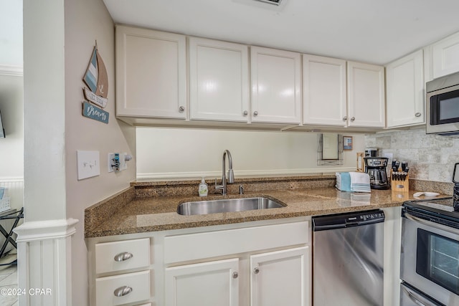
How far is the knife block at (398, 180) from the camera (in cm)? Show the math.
Endpoints: (399, 170), (399, 191)
Real span ≈ 20.1 cm
Span in pixels = 191 − 170 = 21 px
Focal length ≈ 180 px
Distance = focal length × real span / span in pixels = 180 × 20.1 / 21 = 172.3 cm
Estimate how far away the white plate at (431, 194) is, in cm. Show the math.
Endpoints: (422, 194), (439, 195)
Real span ≈ 14.9 cm
Span in pixels = √((439 − 422)² + (195 − 194)²) = 17 px
Distance = focal length × real span / span in pixels = 180 × 14.9 / 17 = 157.8 cm
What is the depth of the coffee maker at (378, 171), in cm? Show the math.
Endpoints: (376, 156), (376, 189)
Real span ≈ 32.6 cm
Span in pixels = 189 − 156 = 33 px
Distance = focal length × real span / span in pixels = 180 × 32.6 / 33 = 177.8 cm
